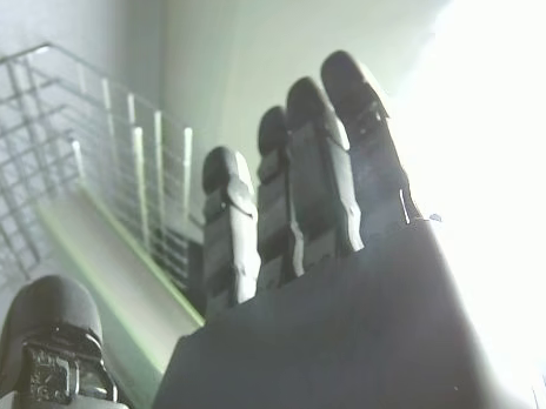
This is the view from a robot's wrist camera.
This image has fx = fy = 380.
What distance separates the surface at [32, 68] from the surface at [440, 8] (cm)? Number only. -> 33.3
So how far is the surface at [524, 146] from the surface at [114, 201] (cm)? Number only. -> 45.7
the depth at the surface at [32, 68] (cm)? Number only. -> 29.7
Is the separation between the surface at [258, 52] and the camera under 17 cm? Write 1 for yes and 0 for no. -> 0
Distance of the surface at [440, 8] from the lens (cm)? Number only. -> 32.2
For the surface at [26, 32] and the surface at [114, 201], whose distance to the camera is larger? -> surface at [114, 201]
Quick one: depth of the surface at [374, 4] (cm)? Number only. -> 33.8
